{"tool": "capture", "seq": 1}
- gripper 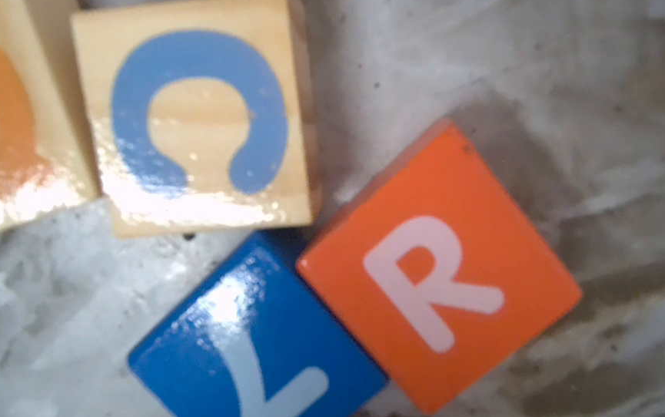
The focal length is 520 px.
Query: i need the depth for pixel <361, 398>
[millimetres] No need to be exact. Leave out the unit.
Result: 77
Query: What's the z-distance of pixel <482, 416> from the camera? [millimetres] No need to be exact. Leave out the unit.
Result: 91
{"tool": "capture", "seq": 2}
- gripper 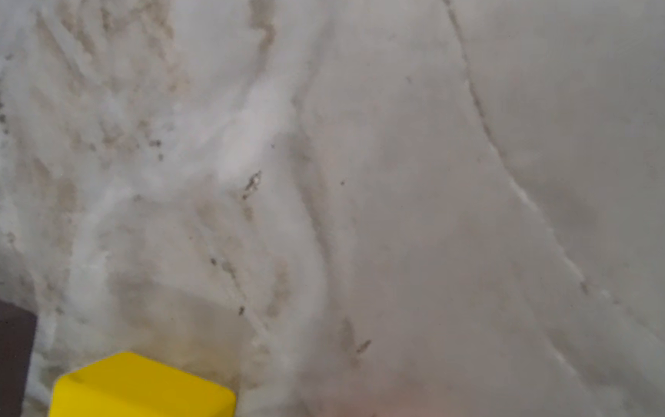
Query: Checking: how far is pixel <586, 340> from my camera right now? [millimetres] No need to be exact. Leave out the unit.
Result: 88
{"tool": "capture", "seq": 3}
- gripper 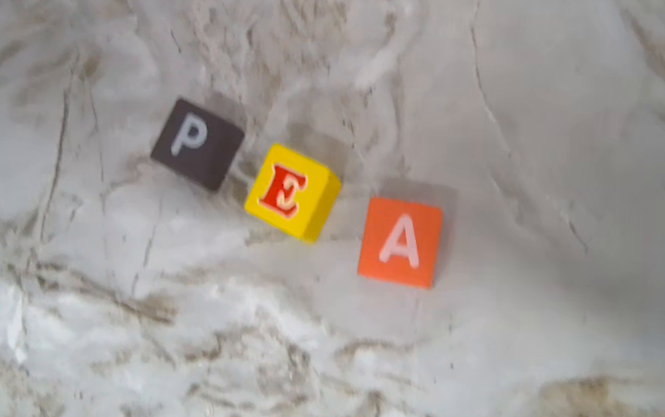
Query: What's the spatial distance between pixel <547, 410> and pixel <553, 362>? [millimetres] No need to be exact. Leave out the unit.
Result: 17
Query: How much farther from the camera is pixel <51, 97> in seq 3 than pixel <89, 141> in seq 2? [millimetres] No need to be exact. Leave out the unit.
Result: 156
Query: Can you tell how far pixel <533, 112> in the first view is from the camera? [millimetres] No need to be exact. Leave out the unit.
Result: 80
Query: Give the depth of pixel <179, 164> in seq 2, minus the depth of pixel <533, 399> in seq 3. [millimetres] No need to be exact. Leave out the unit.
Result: -78
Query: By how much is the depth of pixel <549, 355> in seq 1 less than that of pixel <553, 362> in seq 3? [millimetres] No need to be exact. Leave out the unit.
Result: 102
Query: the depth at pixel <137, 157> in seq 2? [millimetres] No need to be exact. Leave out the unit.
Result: 114
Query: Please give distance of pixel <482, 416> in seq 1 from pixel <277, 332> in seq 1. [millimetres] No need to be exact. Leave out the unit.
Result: 42
